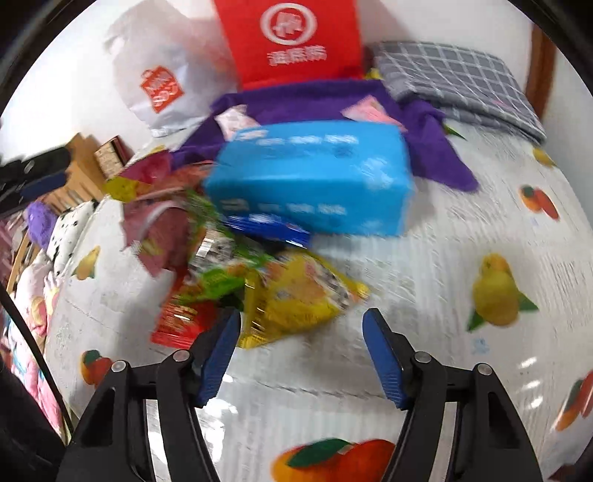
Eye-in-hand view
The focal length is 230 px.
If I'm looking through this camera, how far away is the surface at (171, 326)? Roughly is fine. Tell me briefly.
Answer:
That's 5in.
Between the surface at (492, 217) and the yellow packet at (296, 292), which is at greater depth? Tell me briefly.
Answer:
The surface at (492, 217) is further away.
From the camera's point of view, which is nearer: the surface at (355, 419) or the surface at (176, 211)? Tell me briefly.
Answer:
The surface at (355, 419) sits closer.
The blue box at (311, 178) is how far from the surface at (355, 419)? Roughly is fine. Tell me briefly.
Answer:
Around 6in, point to point.
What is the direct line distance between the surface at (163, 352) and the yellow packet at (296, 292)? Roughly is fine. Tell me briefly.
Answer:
Best guess: 5in.
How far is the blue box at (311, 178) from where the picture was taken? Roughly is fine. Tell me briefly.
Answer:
About 6in.
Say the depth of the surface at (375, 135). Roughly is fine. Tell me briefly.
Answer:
Its depth is about 6in.
